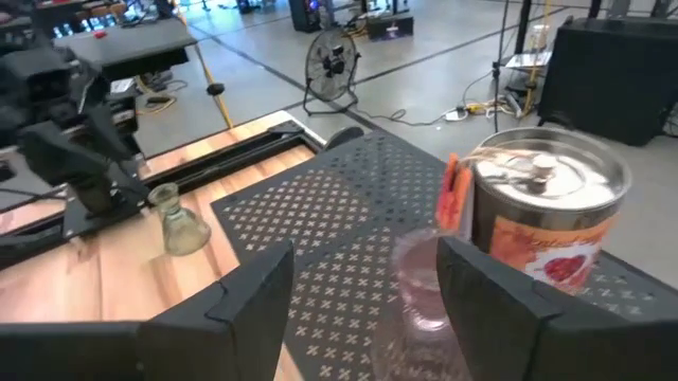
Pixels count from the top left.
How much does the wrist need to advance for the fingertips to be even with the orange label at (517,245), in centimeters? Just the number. 6.4
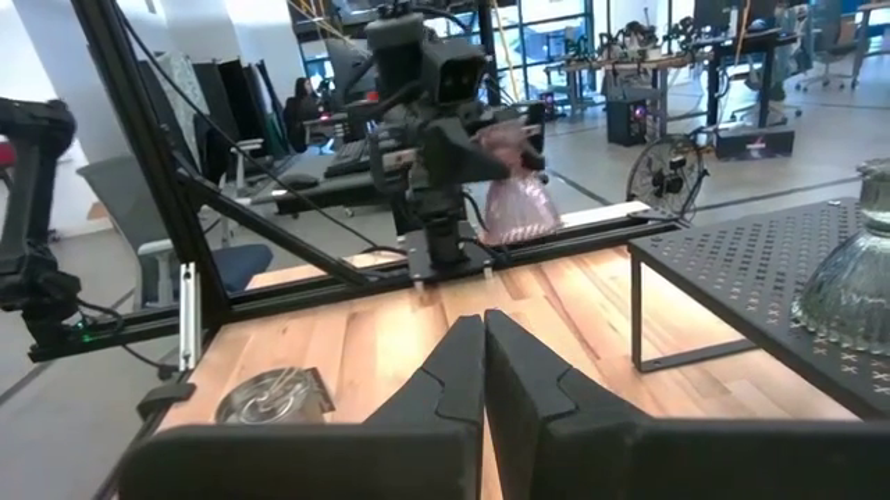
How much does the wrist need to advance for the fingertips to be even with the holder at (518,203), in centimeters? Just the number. 25.4
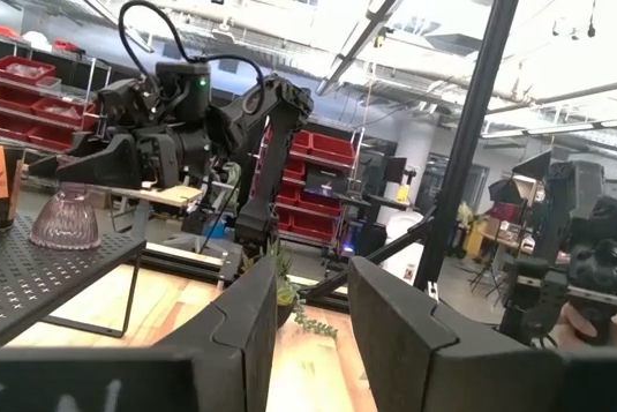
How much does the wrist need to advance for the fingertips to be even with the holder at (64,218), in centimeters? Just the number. 26.6
